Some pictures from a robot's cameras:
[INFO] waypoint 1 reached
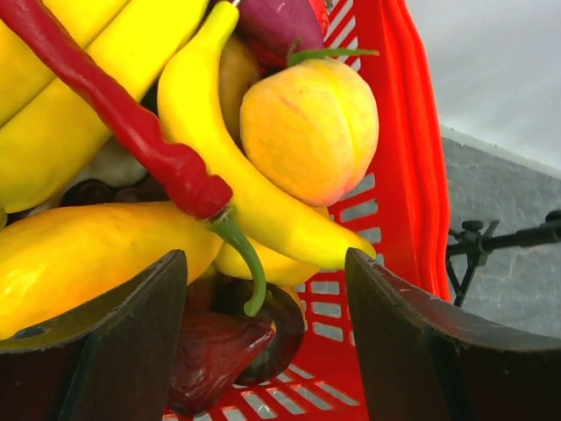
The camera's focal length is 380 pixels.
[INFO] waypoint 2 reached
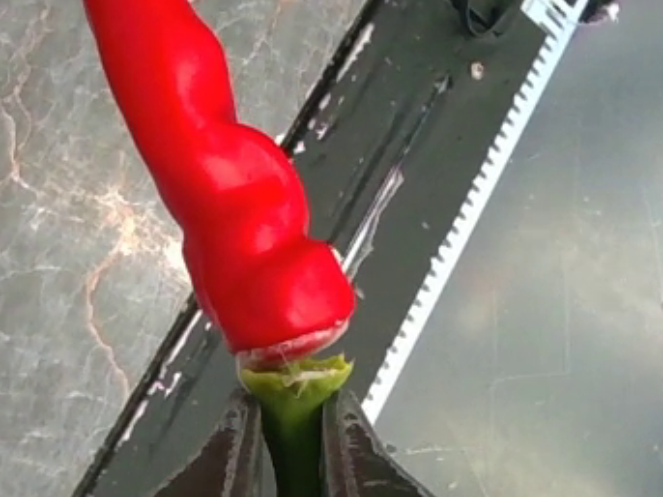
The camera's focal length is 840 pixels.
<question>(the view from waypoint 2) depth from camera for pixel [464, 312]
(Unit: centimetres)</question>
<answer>53.2</answer>
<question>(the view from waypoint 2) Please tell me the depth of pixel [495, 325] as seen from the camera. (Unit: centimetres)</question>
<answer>54.2</answer>
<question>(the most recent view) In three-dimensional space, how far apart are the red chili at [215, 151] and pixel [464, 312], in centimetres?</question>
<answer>41.6</answer>
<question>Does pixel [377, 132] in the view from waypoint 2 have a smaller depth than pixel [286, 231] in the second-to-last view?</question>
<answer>No.</answer>
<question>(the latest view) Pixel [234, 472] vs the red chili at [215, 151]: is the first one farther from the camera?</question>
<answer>No.</answer>
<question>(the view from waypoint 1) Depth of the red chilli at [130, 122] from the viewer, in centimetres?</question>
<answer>16.2</answer>
